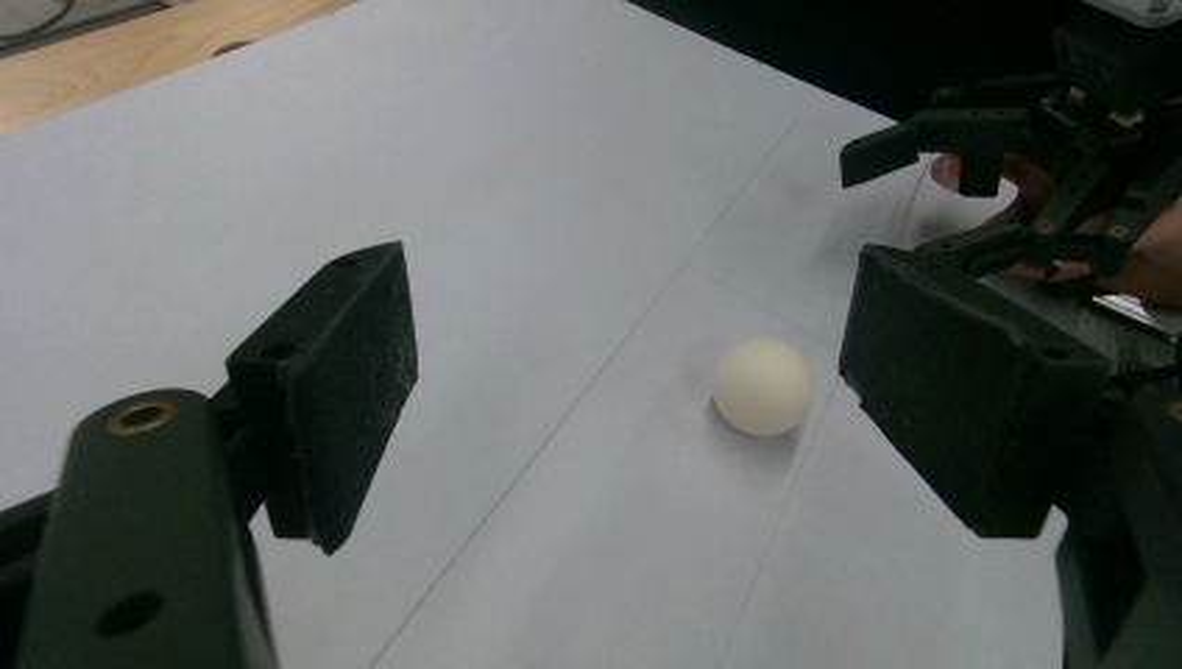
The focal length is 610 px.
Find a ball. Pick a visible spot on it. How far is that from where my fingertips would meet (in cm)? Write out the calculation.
Where the fingertips would meet: pixel (617, 308), depth ≈ 10.8 cm
Ball: pixel (762, 386), depth ≈ 23.2 cm
Forward = object depth − fingertip depth = 23.2 − 10.8 = 12.4 cm
Right of the fingertips ≈ 6.1 cm
Down from the fingertips ≈ 2.4 cm
Distance = √(forward² + right² + down²) = √(12.4² + 6.1² + 2.4²) = 14.0 cm
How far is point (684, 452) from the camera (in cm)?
24.6
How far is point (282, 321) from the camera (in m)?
0.080
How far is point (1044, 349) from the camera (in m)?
0.073
